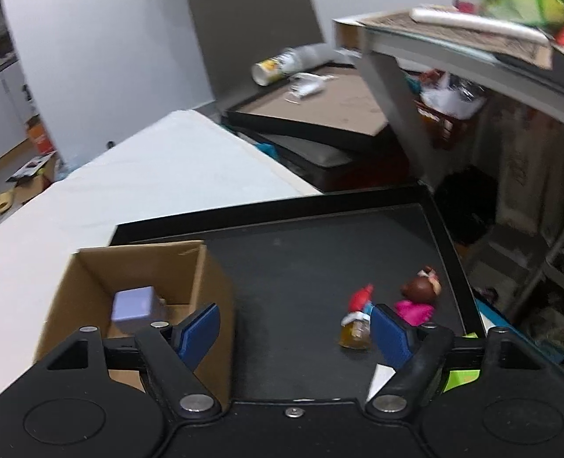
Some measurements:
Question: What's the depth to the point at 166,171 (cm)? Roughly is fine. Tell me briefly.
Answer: The estimated depth of the point at 166,171 from the camera is 55 cm.

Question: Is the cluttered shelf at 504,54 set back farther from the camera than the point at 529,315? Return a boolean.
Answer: false

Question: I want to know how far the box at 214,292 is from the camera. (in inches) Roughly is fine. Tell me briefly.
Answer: Measured from the camera, the box at 214,292 is 11 in away.

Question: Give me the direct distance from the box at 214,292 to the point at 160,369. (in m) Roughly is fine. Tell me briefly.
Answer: Going straight from the box at 214,292 to the point at 160,369 covers 0.21 m.

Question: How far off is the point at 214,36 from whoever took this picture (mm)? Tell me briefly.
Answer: Measured from the camera, the point at 214,36 is 727 mm away.

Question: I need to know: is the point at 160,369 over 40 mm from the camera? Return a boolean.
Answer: true

